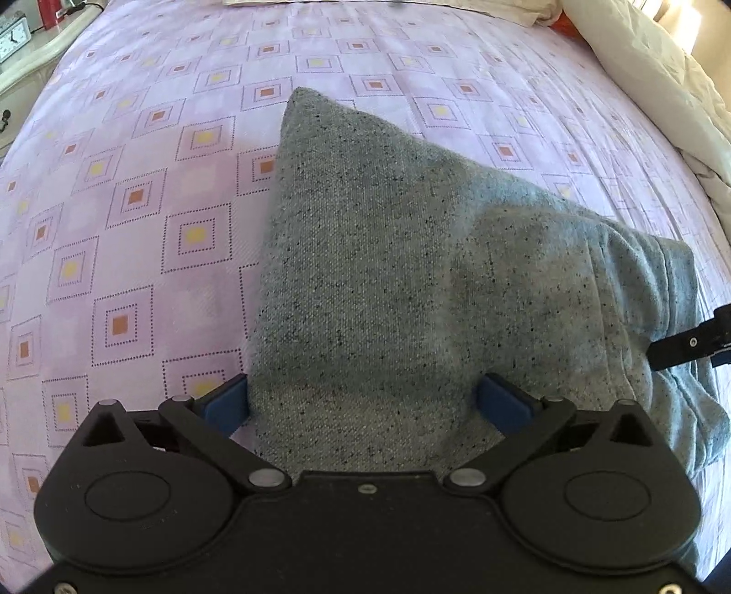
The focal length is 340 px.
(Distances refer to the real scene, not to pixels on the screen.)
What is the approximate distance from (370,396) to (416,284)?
0.042m

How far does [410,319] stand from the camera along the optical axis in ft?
0.388

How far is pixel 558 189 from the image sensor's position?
0.684 feet

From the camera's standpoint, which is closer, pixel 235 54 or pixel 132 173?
pixel 132 173

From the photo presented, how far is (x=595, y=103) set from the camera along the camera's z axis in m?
0.316

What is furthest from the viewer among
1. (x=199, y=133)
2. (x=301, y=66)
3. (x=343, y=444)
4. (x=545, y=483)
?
(x=301, y=66)

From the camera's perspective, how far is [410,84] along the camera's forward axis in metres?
0.235

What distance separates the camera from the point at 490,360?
121mm

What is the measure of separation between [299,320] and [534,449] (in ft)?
0.271

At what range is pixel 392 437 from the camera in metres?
0.116

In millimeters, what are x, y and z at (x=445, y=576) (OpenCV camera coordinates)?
(11, 40, 37)

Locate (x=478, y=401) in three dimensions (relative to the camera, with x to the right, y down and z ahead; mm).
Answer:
(40, 37, 118)

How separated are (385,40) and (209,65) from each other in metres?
0.172

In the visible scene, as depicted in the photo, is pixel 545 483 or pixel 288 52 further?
pixel 288 52

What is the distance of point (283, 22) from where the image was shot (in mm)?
270

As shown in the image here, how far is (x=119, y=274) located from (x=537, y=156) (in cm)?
28.6

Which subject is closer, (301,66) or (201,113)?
(201,113)

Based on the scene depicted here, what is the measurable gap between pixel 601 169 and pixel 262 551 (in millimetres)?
339

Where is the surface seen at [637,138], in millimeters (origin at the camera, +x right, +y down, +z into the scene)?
(350, -213, 306)

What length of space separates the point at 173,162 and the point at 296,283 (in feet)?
0.443

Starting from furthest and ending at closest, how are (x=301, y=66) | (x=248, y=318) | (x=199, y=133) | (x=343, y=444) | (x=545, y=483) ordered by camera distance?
1. (x=301, y=66)
2. (x=199, y=133)
3. (x=248, y=318)
4. (x=343, y=444)
5. (x=545, y=483)

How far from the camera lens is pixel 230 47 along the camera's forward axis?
236mm

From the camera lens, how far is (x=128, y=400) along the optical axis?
4.91 inches
